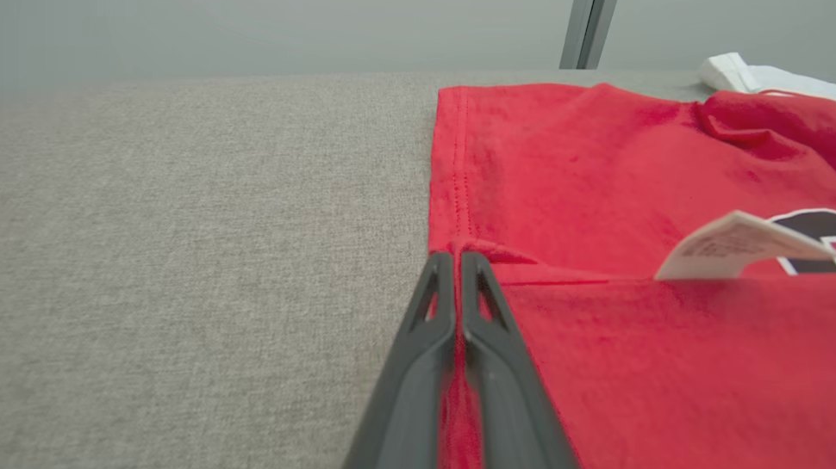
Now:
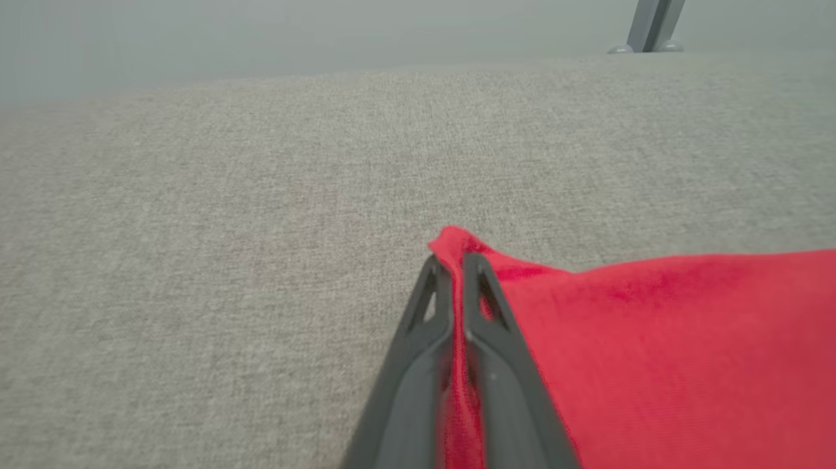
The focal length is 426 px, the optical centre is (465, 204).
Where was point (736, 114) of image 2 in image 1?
hidden
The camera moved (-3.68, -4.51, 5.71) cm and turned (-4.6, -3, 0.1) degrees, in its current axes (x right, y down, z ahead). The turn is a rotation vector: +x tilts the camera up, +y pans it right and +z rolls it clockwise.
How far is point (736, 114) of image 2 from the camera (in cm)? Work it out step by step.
Match in image 1: hidden, so can't triangulate
Estimated depth ≈ 20.3 cm
